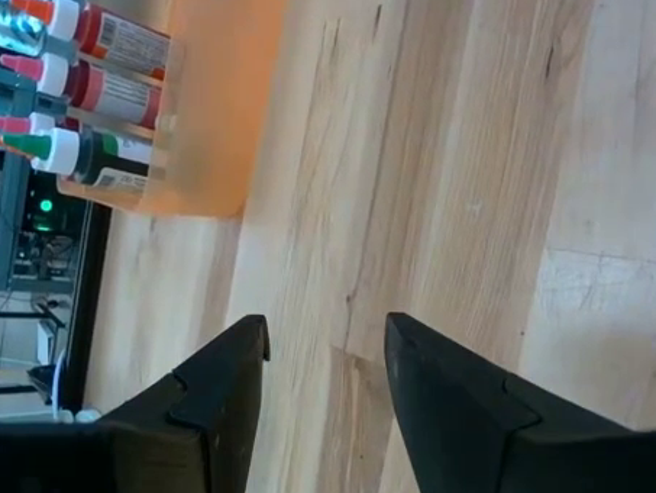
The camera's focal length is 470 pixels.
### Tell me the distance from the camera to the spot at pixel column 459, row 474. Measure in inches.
2.8 in

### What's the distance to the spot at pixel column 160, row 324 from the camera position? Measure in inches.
13.8 in

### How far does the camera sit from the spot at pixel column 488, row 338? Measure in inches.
6.7 in

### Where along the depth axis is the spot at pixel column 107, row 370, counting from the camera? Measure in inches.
16.3 in

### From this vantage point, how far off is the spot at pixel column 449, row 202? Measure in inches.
7.4 in

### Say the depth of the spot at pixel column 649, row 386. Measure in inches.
5.4 in

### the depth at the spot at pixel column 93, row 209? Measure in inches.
17.3 in

